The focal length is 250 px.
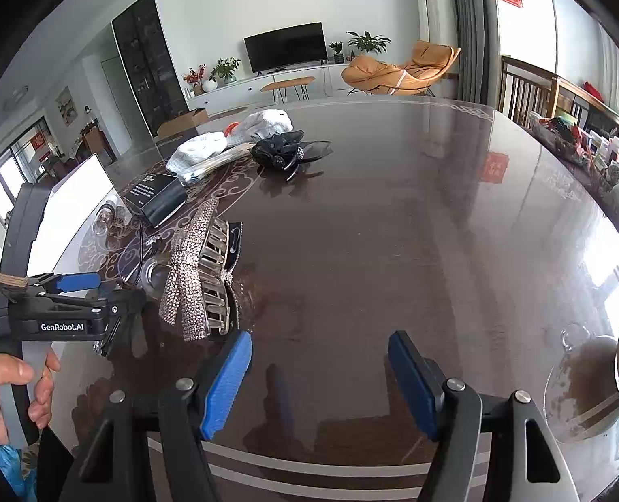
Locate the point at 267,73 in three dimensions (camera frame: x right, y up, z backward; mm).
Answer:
(-480, 2024, -2274)

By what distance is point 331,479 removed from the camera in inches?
2.89

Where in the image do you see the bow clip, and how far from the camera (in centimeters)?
[191, 271], 12.2 centimeters

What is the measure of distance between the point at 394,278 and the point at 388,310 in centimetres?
2.2

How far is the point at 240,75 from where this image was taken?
7.730 feet

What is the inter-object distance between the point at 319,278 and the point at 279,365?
0.190ft

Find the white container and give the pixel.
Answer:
(84, 182)

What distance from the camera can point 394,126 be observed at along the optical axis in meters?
0.306

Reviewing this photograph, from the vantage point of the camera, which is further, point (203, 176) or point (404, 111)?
point (404, 111)

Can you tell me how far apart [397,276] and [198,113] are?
3129 mm

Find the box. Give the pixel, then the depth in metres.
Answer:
[155,198], 0.231 metres

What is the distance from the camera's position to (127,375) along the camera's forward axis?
122mm

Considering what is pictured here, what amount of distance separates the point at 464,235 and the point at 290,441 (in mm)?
168

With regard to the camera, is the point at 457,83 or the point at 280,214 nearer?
the point at 280,214

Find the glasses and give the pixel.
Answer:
(131, 255)

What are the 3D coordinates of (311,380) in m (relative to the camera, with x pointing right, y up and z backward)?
(0.001, -0.062, -0.109)

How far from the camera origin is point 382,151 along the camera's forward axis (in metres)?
0.254

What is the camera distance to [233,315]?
0.143m

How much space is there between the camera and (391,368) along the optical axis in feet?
0.347

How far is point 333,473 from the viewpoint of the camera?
0.075m

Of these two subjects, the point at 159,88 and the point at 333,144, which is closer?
the point at 333,144
